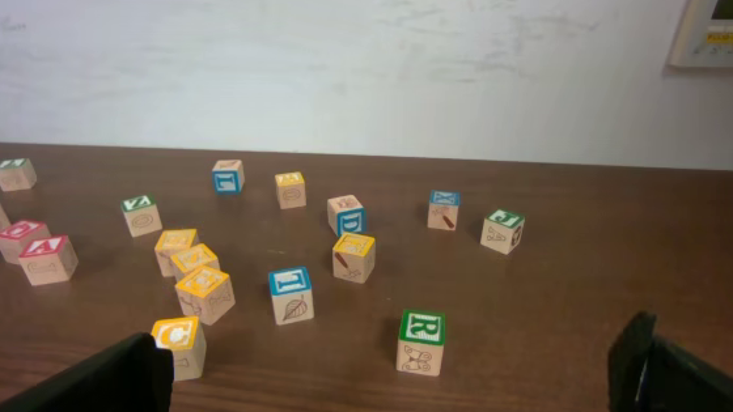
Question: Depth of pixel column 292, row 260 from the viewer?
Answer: 40.9 centimeters

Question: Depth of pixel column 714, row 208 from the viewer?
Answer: 51.4 centimeters

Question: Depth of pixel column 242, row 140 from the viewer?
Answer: 64.6 centimeters

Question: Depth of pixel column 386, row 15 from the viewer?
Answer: 54.2 centimeters

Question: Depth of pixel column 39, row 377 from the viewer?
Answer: 29.0 centimeters

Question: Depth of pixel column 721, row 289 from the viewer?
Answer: 38.0 centimeters

